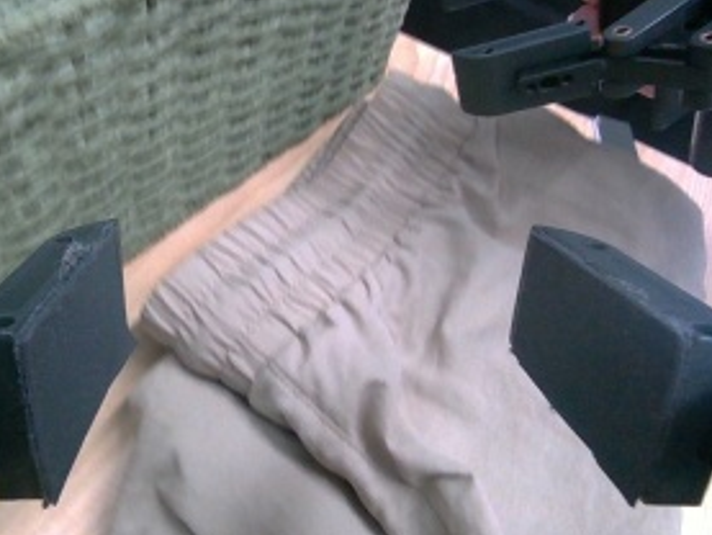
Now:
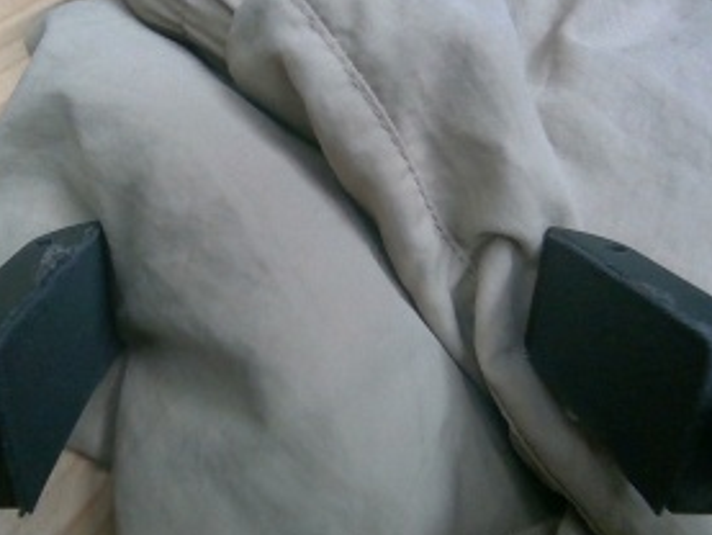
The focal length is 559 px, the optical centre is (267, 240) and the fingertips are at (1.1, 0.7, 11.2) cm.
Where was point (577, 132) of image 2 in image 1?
[459, 399]
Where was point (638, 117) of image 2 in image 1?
[492, 387]
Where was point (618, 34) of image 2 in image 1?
[480, 312]
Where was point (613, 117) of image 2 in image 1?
[477, 388]
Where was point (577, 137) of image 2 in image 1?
[459, 403]
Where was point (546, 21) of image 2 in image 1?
[433, 316]
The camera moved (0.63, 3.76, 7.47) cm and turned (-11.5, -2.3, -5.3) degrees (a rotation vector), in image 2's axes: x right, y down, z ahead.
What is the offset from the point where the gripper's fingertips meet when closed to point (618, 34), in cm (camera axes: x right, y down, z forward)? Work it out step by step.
Same point in image 1: (480, 312)
Lens distortion: small
Without the rotation = (480, 312) rotated by (11.5, 2.3, 5.3) degrees = (502, 220)
Parallax in y = 220 − 34 = 186 px
Pixels from centre = 220 − 240 = -20 px
Depth = (focal length × move down − pixels from centre × move ahead) / parallax = (559 × 3.76 − (-20) × 7.47) / 186 = (2101.84 − (-149.4)) / 186 = 2251.24 / 186 = 12.1 cm
Right of the camera = (x − centre x) × depth / focal length = (618 − 267) × 12.1 / 559 = 7.6 cm
Down from the camera = (y − centre y) × depth / focal length = (34 − 240) × 12.1 / 559 = -4.5 cm
Offset = (right, down, depth) − fingertips = (7.6, -4.5, 12.1) − (1.1, 0.7, 11.2) = (6.5, -5.2, 0.9) cm
Would the fingertips close on that exact spot? no
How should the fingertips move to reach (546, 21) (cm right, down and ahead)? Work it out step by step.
Same point in image 1: (433, 316)
Lens distortion: small
Without the rotation = (433, 316) rotated by (11.5, 2.3, 5.3) degrees = (453, 220)
Parallax in y = 220 − 21 = 199 px
Pixels from centre = 220 − 240 = -20 px
Depth = (focal length × move down − pixels from centre × move ahead) / parallax = (559 × 3.76 − (-20) × 7.47) / 199 = (2101.84 − (-149.4)) / 199 = 2251.24 / 199 = 11.3 cm
Right of the camera = (x − centre x) × depth / focal length = (546 − 267) × 11.3 / 559 = 5.6 cm
Down from the camera = (y − centre y) × depth / focal length = (21 − 240) × 11.3 / 559 = -4.4 cm
Offset = (right, down, depth) − fingertips = (5.6, -4.4, 11.3) − (1.1, 0.7, 11.2) = (4.5, -5.1, 0.1) cm
Would the fingertips close on that exact spot? no
